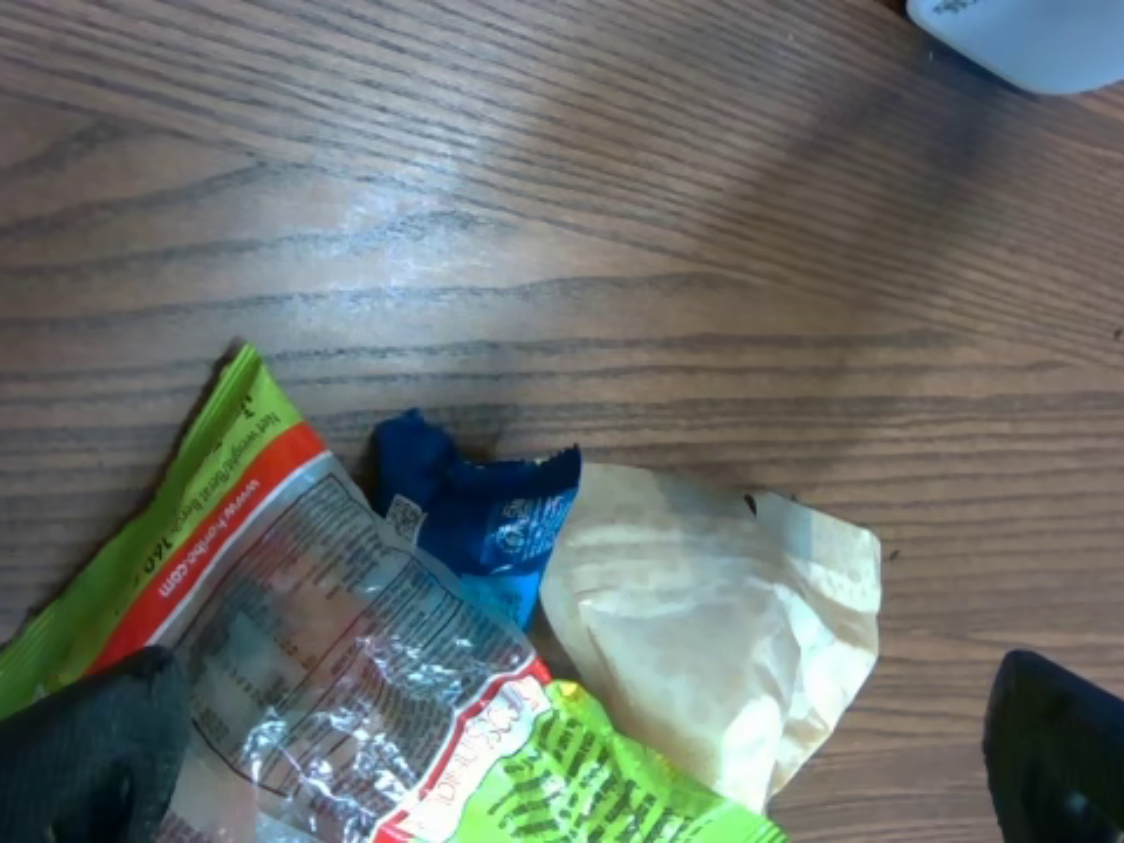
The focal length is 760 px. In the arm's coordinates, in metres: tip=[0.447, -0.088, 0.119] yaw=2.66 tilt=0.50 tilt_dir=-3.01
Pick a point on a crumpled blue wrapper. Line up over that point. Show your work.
Crumpled blue wrapper: at (481, 506)
Spot straight below the gripper: (401, 493)
Error right in the image ~ 0.017 m
Error up in the image ~ -0.001 m
Image right, in the arm's axes = (cos(yaw), sin(yaw)) = (cos(2.66), sin(2.66)) = (-0.886, 0.463)
Image up, in the arm's axes = (-sin(yaw), cos(yaw)) = (-0.463, -0.886)
Move = error right * image right + error up * image up = 0.017 * (-0.886, 0.463) + (-0.001) * (-0.463, -0.886) = (-0.015, 0.009) m
Target = tip + move = (0.447, -0.088) + (-0.015, 0.009) = (0.432, -0.079) m
Distance to move = sqrt((-0.015)**2 + 0.009**2) = 0.017 m
Lined up before moving (within 0.02 m)? 0.017 < 0.02, so yes
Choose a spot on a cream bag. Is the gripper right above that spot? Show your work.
Cream bag: at (703, 621)
Spot straight below the gripper: (401, 493)
Error right in the image ~ 0.075 m
Error up in the image ~ -0.038 m
Image right, in the arm's axes = (cos(yaw), sin(yaw)) = (cos(2.66), sin(2.66)) = (-0.886, 0.463)
Image up, in the arm's axes = (-sin(yaw), cos(yaw)) = (-0.463, -0.886)
Move = error right * image right + error up * image up = 0.075 * (-0.886, 0.463) + (-0.038) * (-0.463, -0.886) = (-0.049, 0.068) m
Target = tip + move = (0.447, -0.088) + (-0.049, 0.068) = (0.398, -0.020) m
Distance to move = sqrt((-0.049)**2 + 0.068**2) = 0.084 m
Lined up (within 0.02 m)? 0.084 >= 0.02, so no
